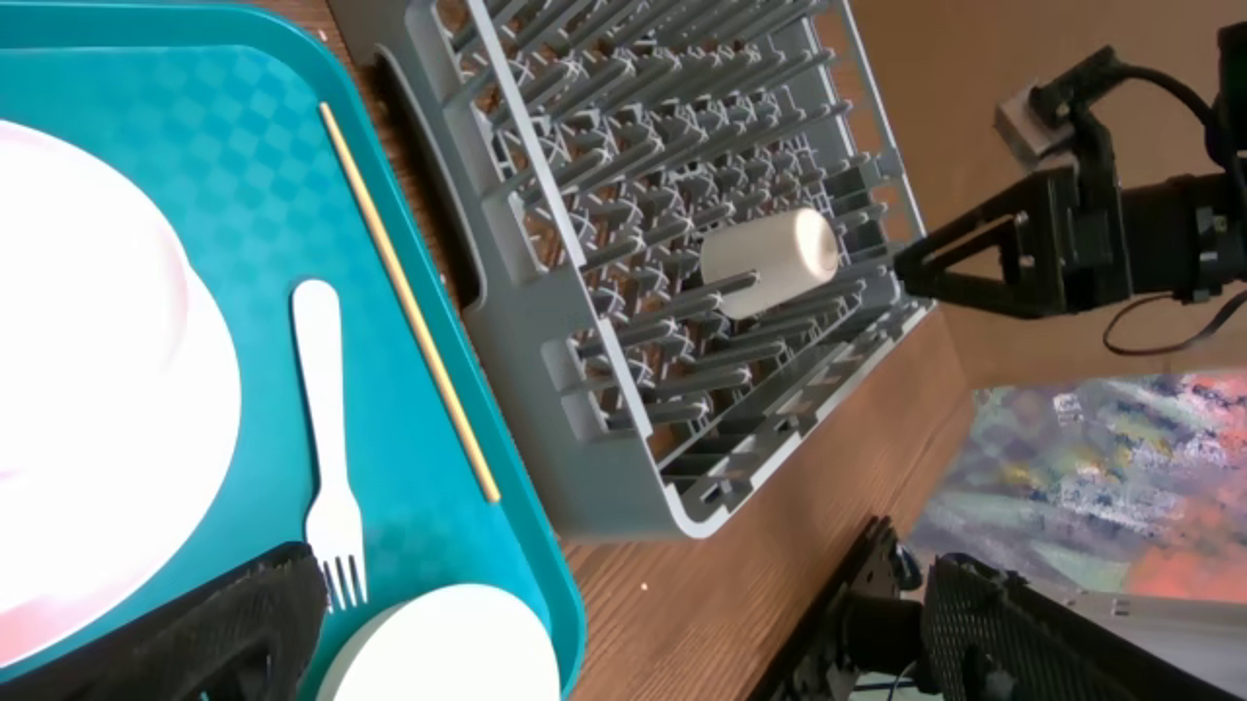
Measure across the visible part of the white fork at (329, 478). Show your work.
Actual size ≈ 16.1 cm
Edges: (314, 280), (340, 608)
Apparent size = sqrt((340 - 314)^2 + (608 - 280)^2) = 329 px
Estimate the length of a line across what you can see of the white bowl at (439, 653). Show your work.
Actual size ≈ 9.8 cm
Edges: (349, 642), (550, 642)
Apparent size = 550 - 349 = 201 px
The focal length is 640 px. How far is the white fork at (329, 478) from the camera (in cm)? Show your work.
Distance from the camera = focal length * actual size / apparent size = 640 * 16.1 / 329 = 31.3 cm
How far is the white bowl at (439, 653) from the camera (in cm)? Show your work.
Distance from the camera = focal length * actual size / apparent size = 640 * 9.8 / 201 = 31.2 cm
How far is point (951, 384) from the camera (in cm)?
88.7
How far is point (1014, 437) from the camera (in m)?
0.92
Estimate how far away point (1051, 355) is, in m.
0.86
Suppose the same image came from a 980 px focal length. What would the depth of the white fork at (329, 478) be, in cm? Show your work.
Distance from the camera = focal length * actual size / apparent size = 980 * 16.1 / 329 = 48.0 cm
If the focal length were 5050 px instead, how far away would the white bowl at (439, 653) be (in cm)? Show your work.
Distance from the camera = focal length * actual size / apparent size = 5050 * 9.8 / 201 = 246.2 cm
